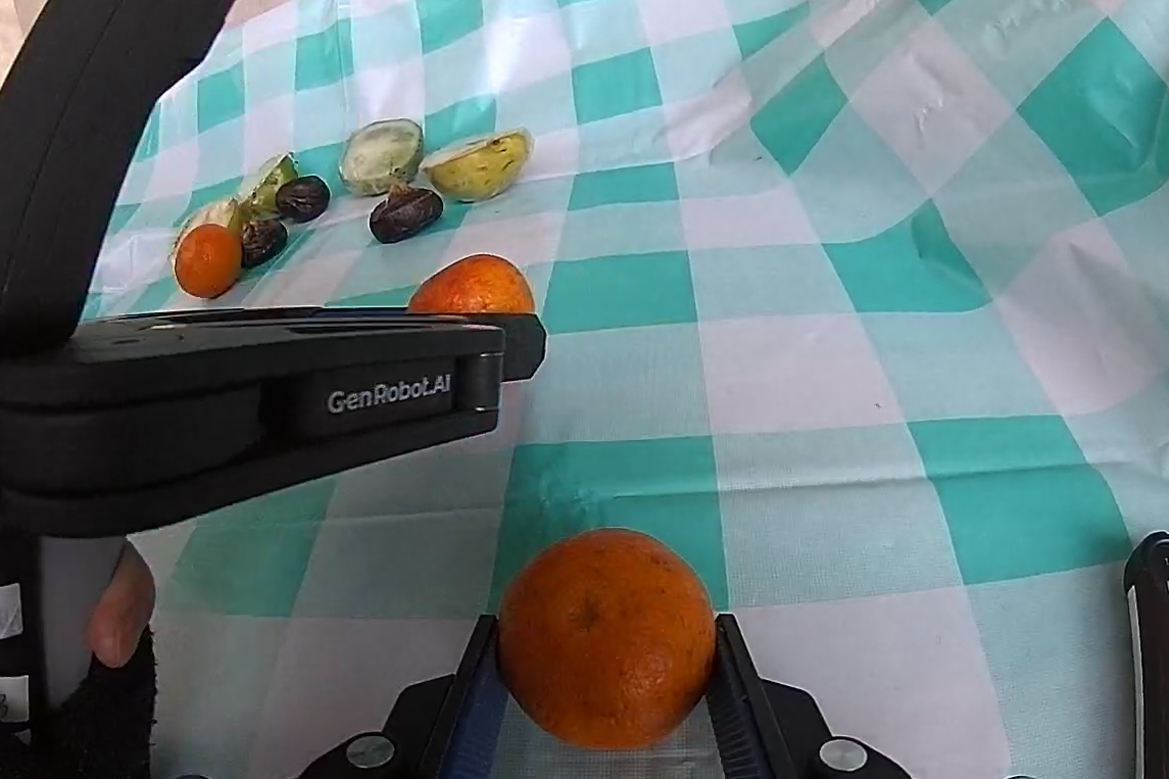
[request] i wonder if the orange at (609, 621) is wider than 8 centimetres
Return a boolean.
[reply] False
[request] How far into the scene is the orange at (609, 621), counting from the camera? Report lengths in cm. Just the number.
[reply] 10.0
